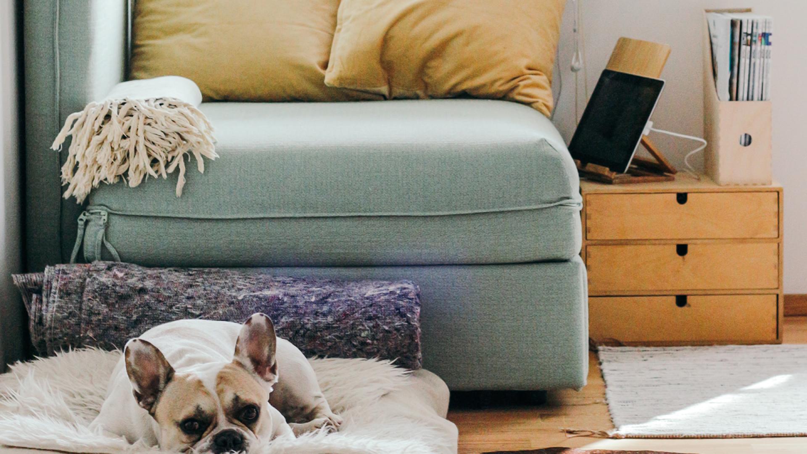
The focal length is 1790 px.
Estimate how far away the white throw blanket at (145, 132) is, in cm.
295.7
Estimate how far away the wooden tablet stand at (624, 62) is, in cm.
338.7
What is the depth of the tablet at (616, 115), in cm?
336.5
